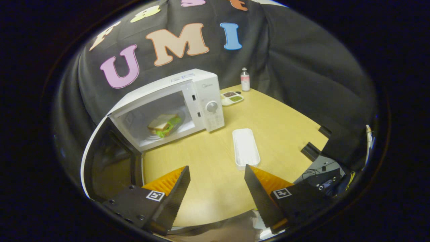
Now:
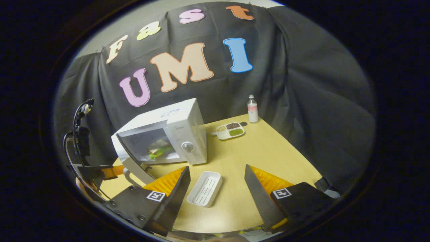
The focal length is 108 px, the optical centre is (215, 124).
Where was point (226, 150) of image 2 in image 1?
[235, 113]
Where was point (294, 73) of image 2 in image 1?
[274, 54]
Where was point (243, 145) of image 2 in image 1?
[248, 108]
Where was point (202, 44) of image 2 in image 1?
[201, 24]
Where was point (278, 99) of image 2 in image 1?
[260, 75]
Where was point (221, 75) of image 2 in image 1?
[215, 51]
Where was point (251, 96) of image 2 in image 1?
[244, 69]
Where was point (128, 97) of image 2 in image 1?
[109, 80]
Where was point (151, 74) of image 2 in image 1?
[143, 50]
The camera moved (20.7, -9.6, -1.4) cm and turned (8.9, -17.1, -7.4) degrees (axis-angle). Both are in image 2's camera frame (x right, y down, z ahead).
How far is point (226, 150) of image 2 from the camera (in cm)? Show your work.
Same point in image 1: (235, 113)
Lens distortion: too large to triangulate
Depth ≈ 49.8 cm
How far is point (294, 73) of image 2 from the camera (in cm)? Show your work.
Same point in image 1: (274, 54)
Lens distortion: too large to triangulate
Depth ≈ 57.4 cm
